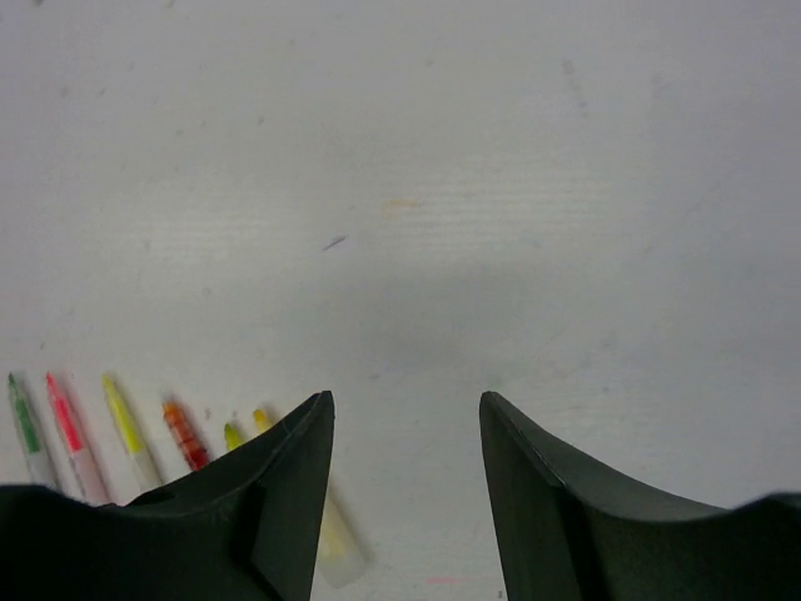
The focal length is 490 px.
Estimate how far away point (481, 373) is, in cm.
25.0
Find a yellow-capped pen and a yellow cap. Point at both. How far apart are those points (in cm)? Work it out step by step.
Yellow-capped pen: at (145, 470), depth ~ 26.3 cm
Yellow cap: at (123, 422), depth ~ 26.1 cm
Offset in the image plane ~ 2.8 cm
Depth offset = 26.3 - 26.1 = 0.2 cm
Straight-line distance = sqrt(offset in the image plane**2 + depth offset**2) = sqrt(2.8**2 + 0.2**2) = 2.8 cm
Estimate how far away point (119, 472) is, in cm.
27.1
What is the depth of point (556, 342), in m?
0.245
